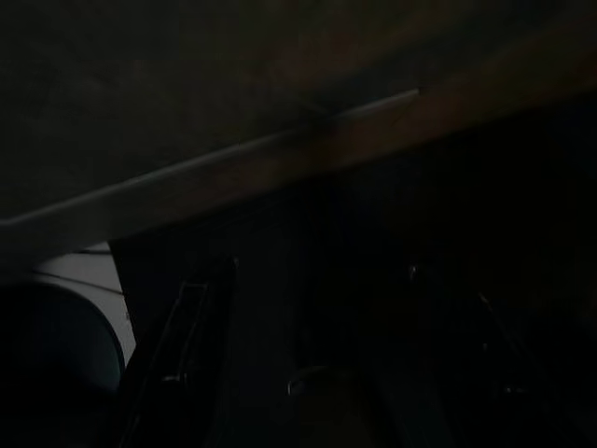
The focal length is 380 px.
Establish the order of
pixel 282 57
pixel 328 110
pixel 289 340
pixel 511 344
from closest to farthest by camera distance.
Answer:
pixel 511 344 → pixel 282 57 → pixel 328 110 → pixel 289 340

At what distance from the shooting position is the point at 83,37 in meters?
0.147

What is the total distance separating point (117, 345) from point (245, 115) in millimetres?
537

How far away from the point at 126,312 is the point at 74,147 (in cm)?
48.1

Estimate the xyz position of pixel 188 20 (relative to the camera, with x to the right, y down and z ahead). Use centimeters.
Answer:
(-4.7, -8.4, 15.7)

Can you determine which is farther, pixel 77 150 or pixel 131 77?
pixel 77 150

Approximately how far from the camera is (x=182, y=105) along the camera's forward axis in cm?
22.7

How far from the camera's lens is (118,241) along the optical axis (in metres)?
0.651

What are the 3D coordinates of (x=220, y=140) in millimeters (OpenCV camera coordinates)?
(-67, -67, 308)

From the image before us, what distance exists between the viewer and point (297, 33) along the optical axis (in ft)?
0.628

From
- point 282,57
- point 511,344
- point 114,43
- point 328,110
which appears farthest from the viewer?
point 328,110

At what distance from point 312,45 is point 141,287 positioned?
562 millimetres

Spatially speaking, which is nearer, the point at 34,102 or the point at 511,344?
the point at 511,344

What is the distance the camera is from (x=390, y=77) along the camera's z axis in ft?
0.951

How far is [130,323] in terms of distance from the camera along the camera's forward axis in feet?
2.107

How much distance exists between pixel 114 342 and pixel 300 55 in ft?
1.987

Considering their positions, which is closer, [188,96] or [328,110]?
[188,96]

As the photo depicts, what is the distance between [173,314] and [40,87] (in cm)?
15.1

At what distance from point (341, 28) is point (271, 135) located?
149 mm

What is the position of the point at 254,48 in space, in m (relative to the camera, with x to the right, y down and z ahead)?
(-0.024, -0.089, 0.192)

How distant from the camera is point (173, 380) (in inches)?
2.66

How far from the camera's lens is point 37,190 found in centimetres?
29.0

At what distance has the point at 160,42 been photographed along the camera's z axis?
165mm
